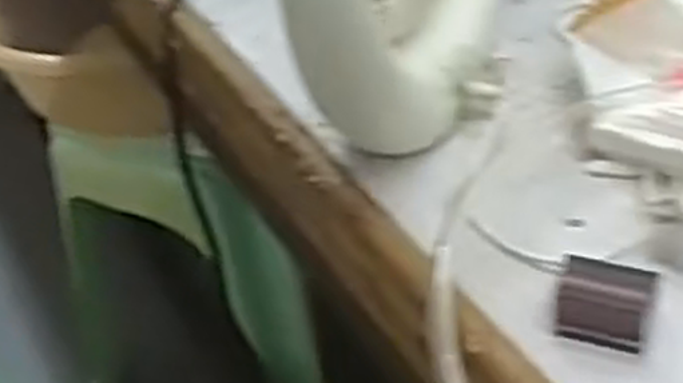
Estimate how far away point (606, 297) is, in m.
0.408
